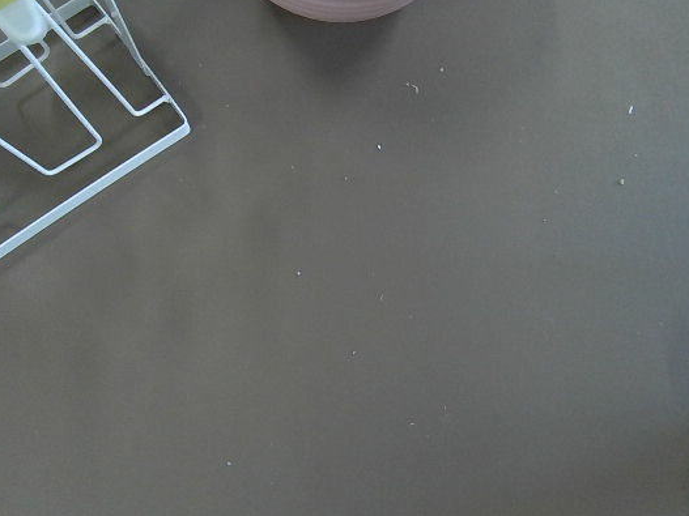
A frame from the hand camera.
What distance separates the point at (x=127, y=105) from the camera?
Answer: It's roughly 40.7 cm from the lens.
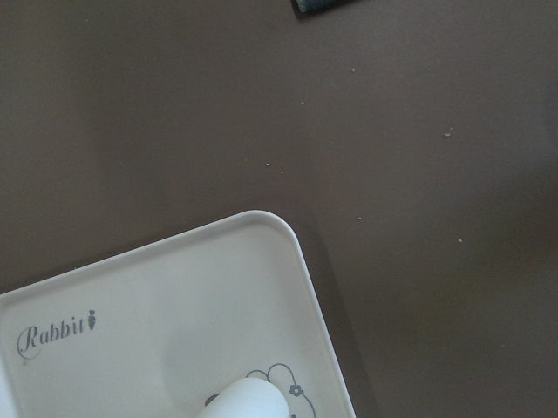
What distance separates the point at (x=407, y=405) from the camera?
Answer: It's roughly 30.3 cm from the lens.
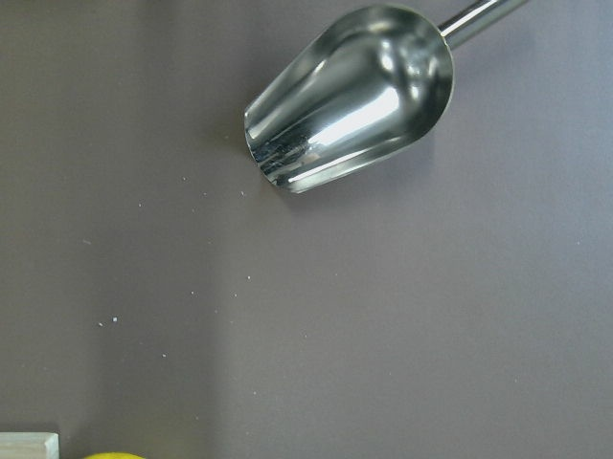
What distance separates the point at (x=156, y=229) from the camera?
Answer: It's roughly 32.5 cm from the lens.
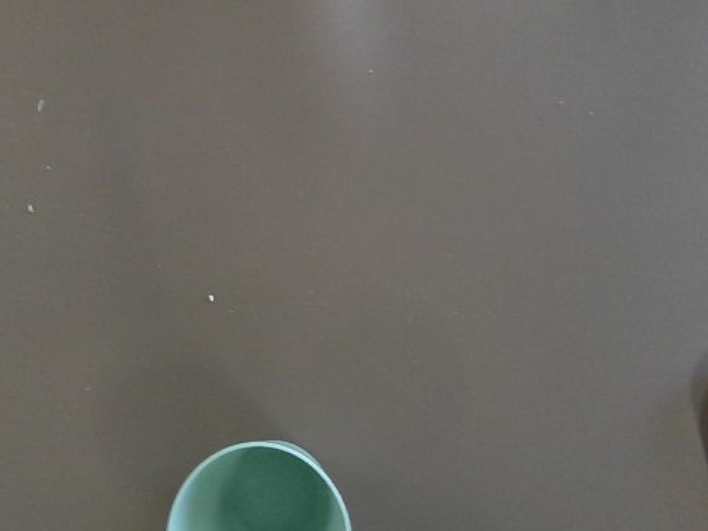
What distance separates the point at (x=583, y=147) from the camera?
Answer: It's roughly 37.6 cm from the lens.
